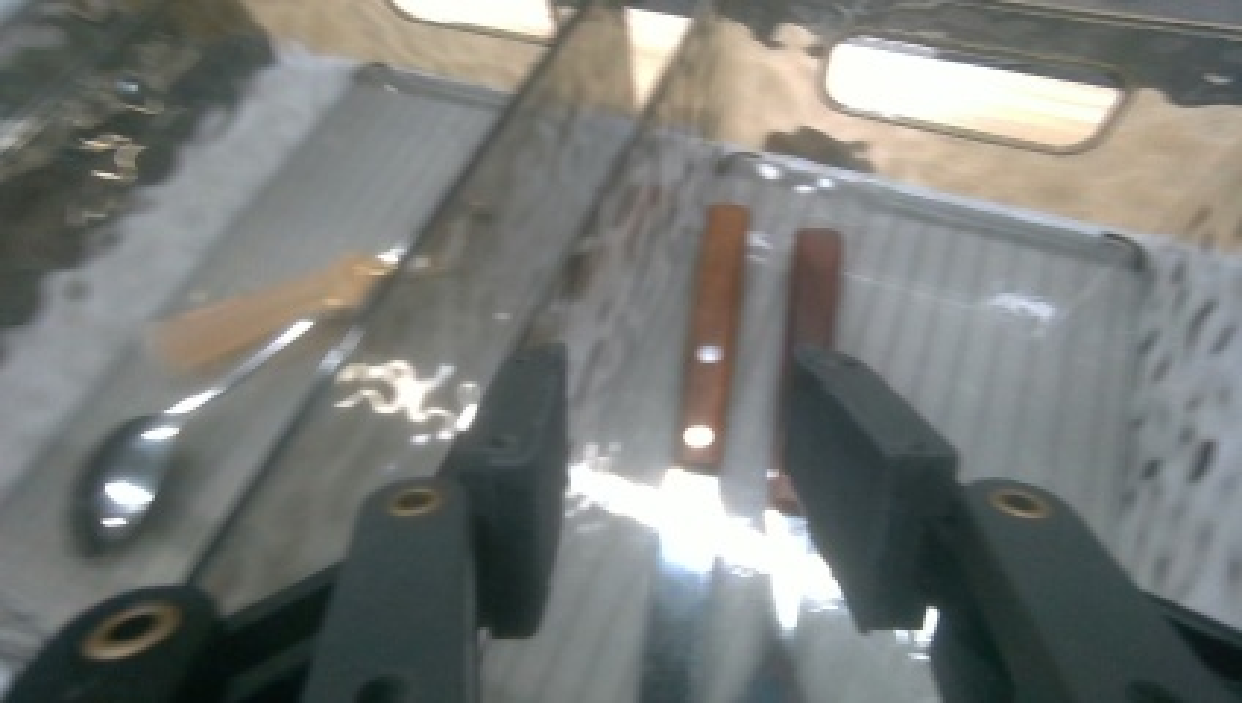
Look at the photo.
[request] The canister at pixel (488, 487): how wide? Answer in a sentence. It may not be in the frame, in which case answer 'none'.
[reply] none
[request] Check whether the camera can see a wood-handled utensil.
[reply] yes
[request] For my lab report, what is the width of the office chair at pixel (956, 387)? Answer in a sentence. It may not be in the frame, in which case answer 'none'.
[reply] none
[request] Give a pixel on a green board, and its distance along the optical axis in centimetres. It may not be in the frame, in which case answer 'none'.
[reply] none
